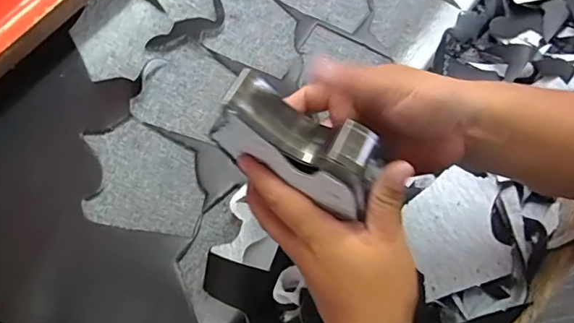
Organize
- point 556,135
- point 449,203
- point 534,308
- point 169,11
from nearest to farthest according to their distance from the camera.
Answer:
point 556,135, point 534,308, point 449,203, point 169,11

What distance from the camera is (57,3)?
19.35 inches

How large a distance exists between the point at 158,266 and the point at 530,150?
0.32m

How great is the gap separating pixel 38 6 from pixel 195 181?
23.1 centimetres

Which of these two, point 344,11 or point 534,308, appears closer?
point 534,308

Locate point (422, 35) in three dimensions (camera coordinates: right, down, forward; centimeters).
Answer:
(15.1, -14.1, 54.9)

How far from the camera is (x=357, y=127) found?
11.96 inches

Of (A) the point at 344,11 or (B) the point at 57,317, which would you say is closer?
(B) the point at 57,317

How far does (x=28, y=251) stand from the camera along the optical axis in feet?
1.47

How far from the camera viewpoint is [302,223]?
12.45 inches

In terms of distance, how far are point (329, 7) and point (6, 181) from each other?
15.26 inches

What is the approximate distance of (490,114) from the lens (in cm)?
32.8

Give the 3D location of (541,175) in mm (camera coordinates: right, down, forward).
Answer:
(184, 10, 356)

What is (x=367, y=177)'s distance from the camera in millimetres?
306

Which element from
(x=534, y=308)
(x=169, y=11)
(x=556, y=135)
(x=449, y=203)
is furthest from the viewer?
(x=169, y=11)

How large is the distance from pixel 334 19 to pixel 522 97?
0.893ft

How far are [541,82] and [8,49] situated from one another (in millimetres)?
540

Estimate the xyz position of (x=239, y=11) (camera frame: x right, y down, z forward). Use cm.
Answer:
(-5.4, -17.2, 56.7)

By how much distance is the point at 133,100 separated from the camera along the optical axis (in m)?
0.51

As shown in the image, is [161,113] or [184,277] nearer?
[184,277]

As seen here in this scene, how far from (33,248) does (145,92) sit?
0.19m

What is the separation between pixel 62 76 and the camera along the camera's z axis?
520 mm

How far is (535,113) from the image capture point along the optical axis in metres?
0.34
